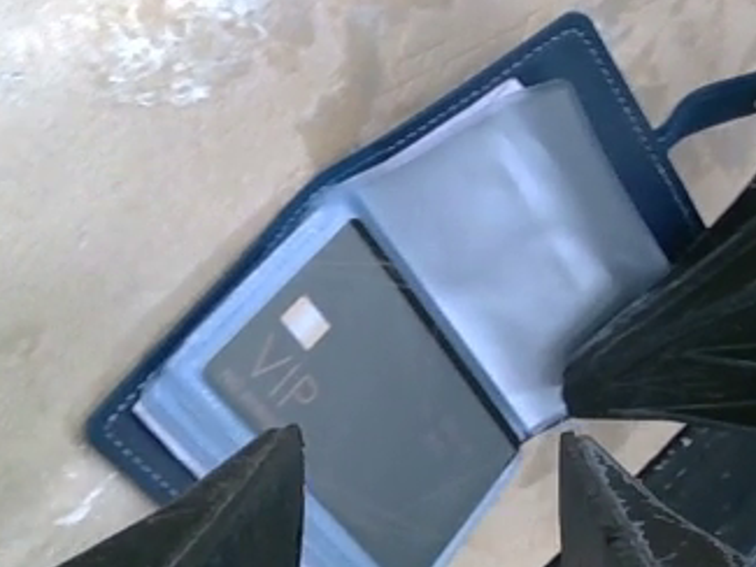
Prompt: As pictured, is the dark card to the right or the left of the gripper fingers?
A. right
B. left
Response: B

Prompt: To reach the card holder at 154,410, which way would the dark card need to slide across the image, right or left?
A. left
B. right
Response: A

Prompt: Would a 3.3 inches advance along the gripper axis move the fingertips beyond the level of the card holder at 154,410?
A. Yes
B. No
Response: A

